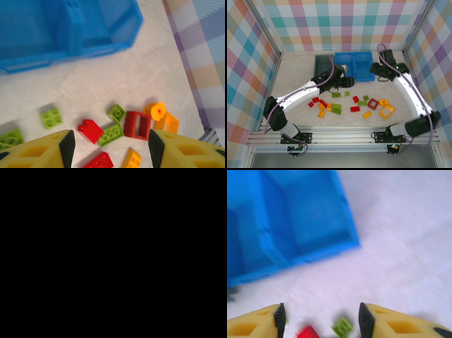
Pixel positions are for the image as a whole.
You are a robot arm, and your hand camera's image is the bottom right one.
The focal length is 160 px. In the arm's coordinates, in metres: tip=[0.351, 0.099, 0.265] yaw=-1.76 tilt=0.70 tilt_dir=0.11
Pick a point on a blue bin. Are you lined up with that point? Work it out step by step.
Blue bin: at (271, 222)
Spot straight below the gripper: (351, 291)
Offset right in the picture ≈ -0.129 m
Offset up in the picture ≈ 0.128 m
Picture right, in the arm's axes = (cos(yaw), sin(yaw)) = (cos(-1.76), sin(-1.76)) = (-0.188, -0.982)
Picture up, in the arm's axes = (-sin(yaw), cos(yaw)) = (0.982, -0.188)
Move = offset right × picture right + offset up × picture up = -0.129 × (-0.188, -0.982) + 0.128 × (0.982, -0.188) = (0.150, 0.103) m
New position = tip + move = (0.351, 0.099) + (0.150, 0.103) = (0.501, 0.202) m
Length of the move = √(0.150² + 0.103²) = 0.182 m
Lined up (within 0.02 m)? 0.182 ≥ 0.02, so no
